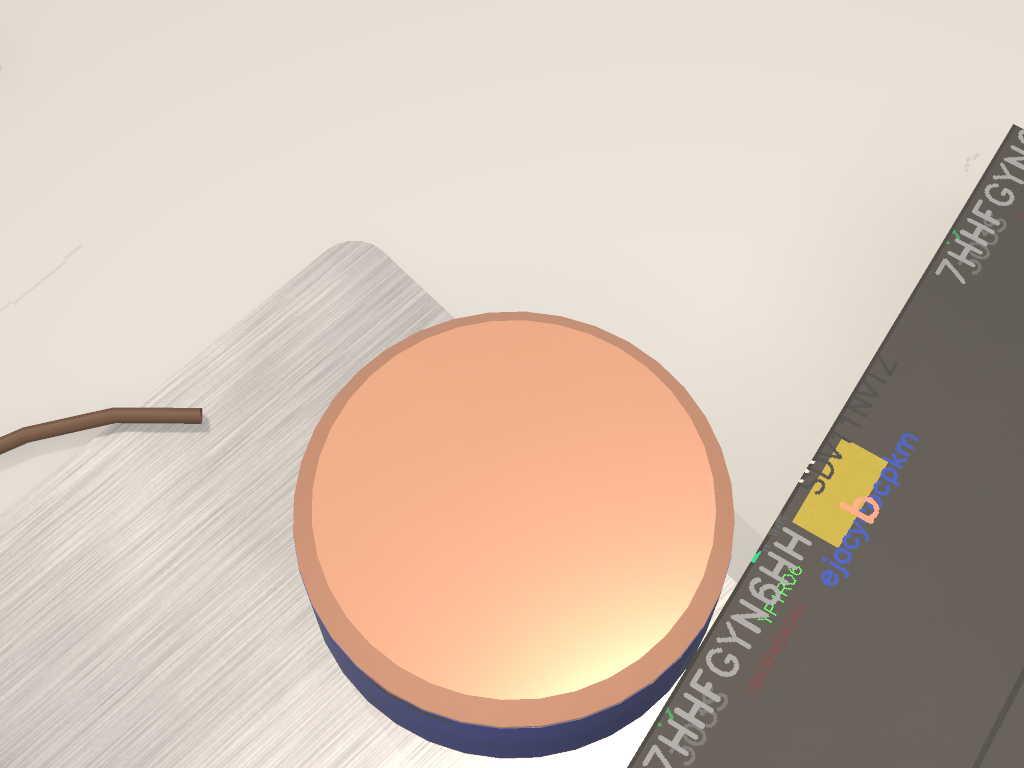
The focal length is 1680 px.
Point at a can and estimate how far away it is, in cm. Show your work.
Pixel: (513, 532)
Opposite edges: (443, 323), (593, 742)
Size in pixels = √((593 − 443)² + (742 − 323)²) = 445 px
Real size ≈ 8.7 cm
Depth = focal length × real size / size in pixels = 1680 × 8.7 / 445 = 32.8 cm
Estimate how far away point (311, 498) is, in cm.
32.0
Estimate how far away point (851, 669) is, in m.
0.309
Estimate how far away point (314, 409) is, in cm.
36.5
